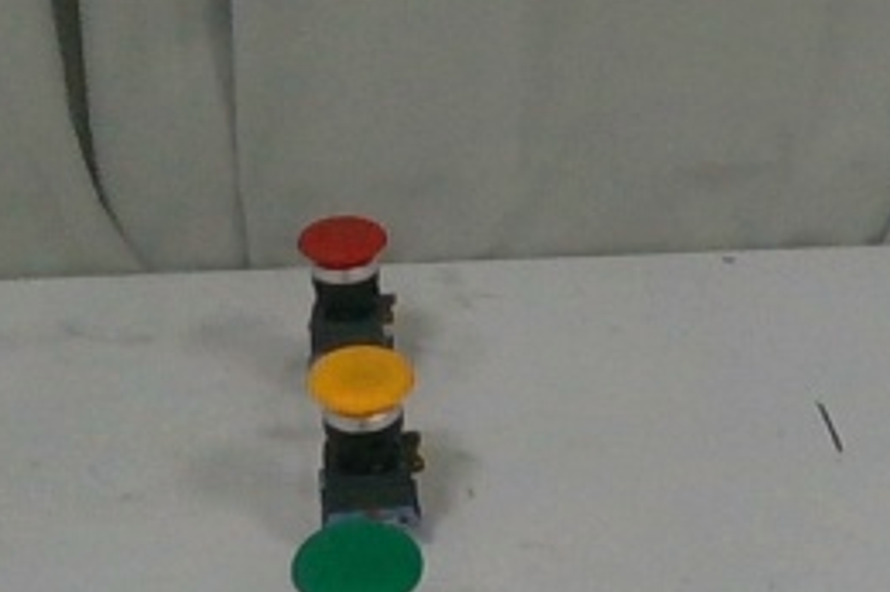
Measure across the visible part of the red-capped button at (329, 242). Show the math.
True size: about 3.6 cm
Edges: (299, 242), (385, 242)
Size in pixels = 385 - 299 = 86 px
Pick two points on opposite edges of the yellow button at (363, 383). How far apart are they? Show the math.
True size: about 3.6 cm
Edges: (309, 383), (412, 383)
Size in pixels = 412 - 309 = 103 px
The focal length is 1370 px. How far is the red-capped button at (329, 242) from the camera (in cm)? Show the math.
Depth = focal length * true size / size in pixels = 1370 * 3.6 / 86 = 57.3 cm
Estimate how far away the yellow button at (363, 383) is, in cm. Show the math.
Depth = focal length * true size / size in pixels = 1370 * 3.6 / 103 = 47.9 cm
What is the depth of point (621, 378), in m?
0.621
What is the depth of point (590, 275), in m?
0.706
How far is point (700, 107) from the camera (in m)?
0.663
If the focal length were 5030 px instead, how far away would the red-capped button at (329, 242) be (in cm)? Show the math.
Depth = focal length * true size / size in pixels = 5030 * 3.6 / 86 = 210.6 cm
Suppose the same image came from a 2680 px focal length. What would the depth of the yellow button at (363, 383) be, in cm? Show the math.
Depth = focal length * true size / size in pixels = 2680 * 3.6 / 103 = 93.7 cm
